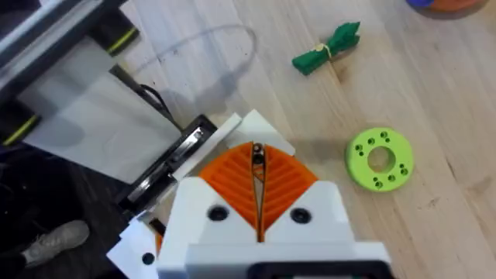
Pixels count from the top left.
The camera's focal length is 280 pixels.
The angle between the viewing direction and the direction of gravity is 2 degrees.
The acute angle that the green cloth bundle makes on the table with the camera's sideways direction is 32 degrees.
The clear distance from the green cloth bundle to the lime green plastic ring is 10.9 cm.
